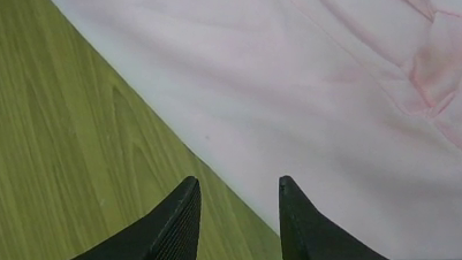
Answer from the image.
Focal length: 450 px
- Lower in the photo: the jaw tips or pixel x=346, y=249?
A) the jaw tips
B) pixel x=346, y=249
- B
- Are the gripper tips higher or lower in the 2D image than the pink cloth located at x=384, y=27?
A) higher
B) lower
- B
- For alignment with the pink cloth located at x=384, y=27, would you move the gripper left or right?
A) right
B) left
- A
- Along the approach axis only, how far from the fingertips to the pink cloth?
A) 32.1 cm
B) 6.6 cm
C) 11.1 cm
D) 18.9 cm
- C
